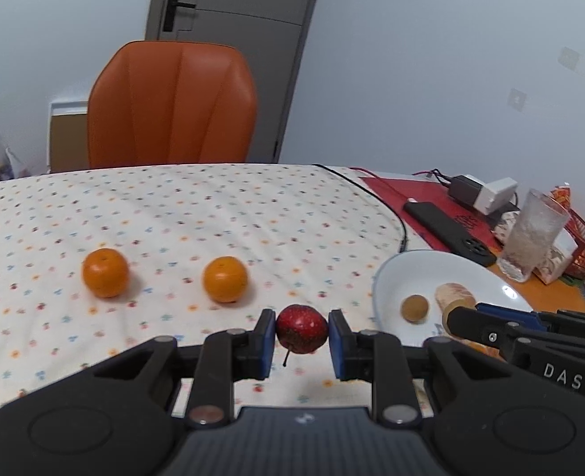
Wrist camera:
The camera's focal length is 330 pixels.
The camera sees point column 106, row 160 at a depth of 79.6 centimeters.
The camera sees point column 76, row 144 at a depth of 139.6 centimeters.
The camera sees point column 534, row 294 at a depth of 39.4 centimeters.
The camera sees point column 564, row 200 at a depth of 55.2 centimeters.
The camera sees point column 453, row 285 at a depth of 33.0 centimeters.
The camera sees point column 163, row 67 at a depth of 80.4 centimeters.
